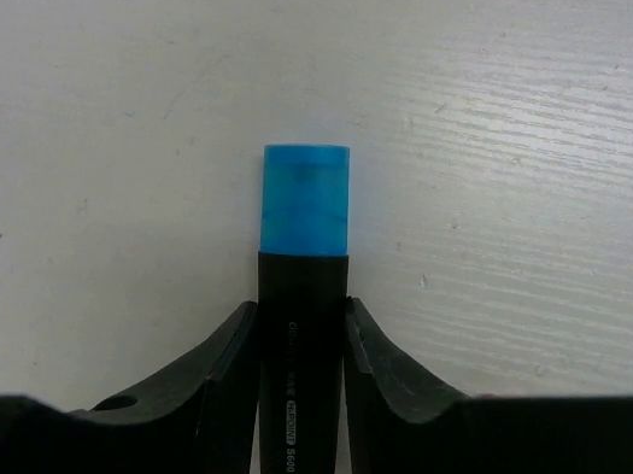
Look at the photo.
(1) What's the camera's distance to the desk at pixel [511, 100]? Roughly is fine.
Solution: 14 centimetres from the camera.
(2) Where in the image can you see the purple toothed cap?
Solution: This image doesn't seem to have a purple toothed cap in it.
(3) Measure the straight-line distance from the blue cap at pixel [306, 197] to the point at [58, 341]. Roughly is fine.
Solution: It's about 11 centimetres.
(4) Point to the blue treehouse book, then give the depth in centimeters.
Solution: I don't see the blue treehouse book anywhere in the frame.
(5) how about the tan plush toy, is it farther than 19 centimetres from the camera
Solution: The camera can't see the tan plush toy from here.
